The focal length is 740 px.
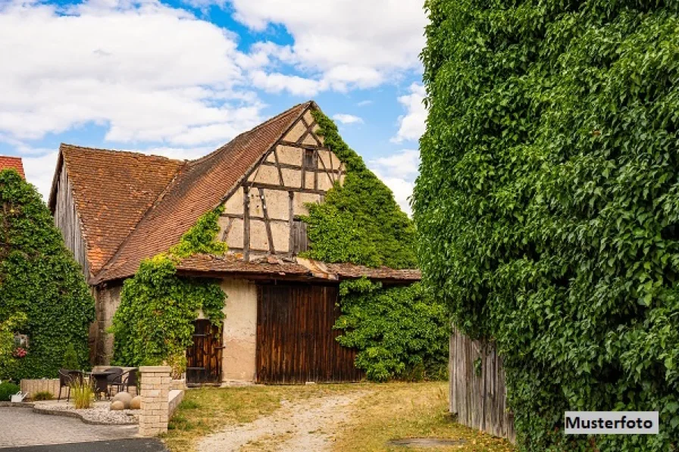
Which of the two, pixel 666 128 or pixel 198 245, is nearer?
pixel 666 128

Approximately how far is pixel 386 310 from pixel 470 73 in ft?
37.5

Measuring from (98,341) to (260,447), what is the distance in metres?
12.8

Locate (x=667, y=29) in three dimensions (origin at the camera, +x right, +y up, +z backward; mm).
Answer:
(3347, 2004, -7531)

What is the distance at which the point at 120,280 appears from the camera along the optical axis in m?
20.7

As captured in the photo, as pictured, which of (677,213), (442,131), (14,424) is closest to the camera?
(677,213)

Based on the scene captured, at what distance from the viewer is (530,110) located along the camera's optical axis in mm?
10242

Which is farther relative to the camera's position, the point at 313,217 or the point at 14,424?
the point at 313,217

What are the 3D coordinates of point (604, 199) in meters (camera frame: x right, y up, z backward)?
(2.79, 0.28, -7.78)

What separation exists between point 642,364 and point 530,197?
9.93ft

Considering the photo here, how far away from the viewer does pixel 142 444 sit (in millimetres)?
11180

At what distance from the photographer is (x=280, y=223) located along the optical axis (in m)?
20.5

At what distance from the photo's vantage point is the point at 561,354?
838cm

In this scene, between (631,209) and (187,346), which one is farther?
(187,346)

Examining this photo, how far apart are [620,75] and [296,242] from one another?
13.8 metres

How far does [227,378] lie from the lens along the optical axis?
19.1 meters

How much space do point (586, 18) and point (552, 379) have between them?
14.9 feet

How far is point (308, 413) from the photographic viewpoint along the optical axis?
48.1ft

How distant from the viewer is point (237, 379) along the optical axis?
19266 millimetres

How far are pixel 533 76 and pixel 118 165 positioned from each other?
19352 mm

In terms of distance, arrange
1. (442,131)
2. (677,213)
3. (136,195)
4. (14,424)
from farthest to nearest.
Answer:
1. (136,195)
2. (14,424)
3. (442,131)
4. (677,213)

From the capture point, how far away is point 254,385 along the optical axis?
758 inches

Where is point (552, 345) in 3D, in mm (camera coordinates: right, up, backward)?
(2459, -1380, -8500)
